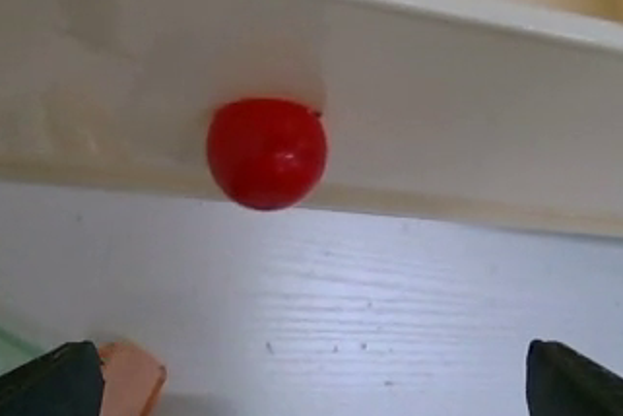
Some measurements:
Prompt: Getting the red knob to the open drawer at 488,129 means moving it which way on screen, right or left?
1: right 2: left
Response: 1

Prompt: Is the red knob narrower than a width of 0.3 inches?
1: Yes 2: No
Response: 2

